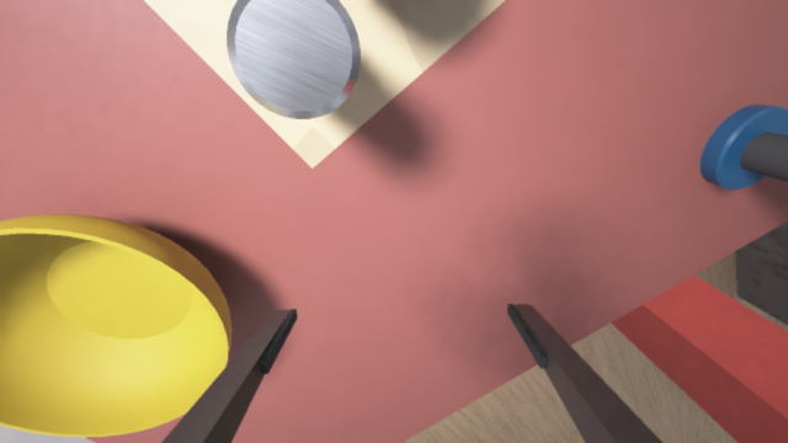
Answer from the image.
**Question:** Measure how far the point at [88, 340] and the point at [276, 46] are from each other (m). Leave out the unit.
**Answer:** 0.354

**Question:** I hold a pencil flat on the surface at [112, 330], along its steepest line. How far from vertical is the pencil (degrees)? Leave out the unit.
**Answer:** 90

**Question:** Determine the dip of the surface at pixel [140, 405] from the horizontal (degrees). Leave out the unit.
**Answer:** 76

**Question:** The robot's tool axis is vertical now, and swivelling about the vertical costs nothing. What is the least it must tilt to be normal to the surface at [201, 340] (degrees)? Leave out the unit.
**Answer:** 42

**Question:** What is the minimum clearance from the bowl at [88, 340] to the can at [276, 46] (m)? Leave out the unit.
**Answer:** 0.142

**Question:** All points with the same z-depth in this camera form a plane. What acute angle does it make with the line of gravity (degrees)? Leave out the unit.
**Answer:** 61

